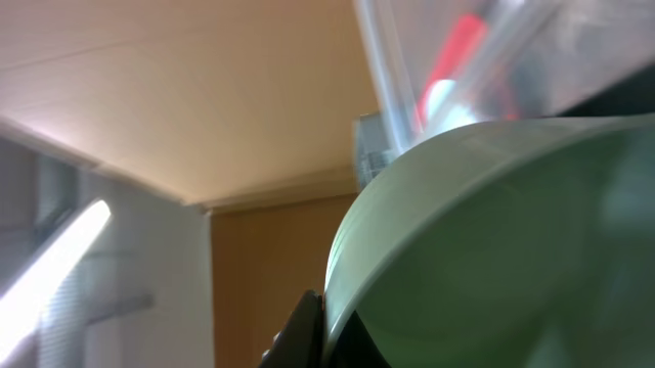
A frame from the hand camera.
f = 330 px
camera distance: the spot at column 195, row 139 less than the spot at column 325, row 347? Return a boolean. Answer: false
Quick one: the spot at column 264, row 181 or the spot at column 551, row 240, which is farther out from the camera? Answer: the spot at column 264, row 181
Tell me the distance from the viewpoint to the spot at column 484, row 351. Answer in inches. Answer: 5.2 in
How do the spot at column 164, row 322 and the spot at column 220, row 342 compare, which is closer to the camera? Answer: the spot at column 220, row 342
